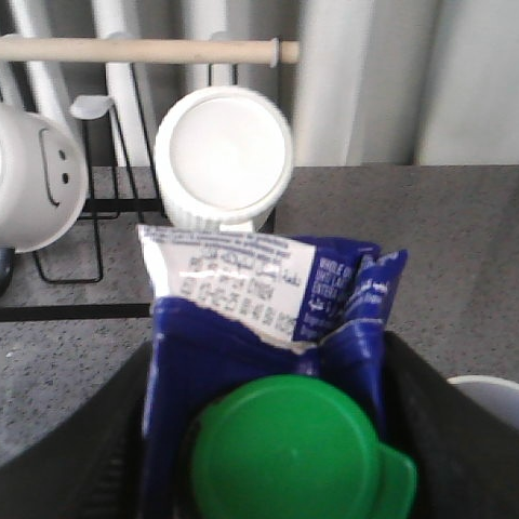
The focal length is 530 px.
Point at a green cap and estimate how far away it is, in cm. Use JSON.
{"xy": [288, 448], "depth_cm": 8.1}
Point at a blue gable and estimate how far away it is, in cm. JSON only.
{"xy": [262, 325], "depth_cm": 9.8}
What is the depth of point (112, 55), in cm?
32.9
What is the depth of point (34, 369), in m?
0.36
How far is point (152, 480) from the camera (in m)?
0.09
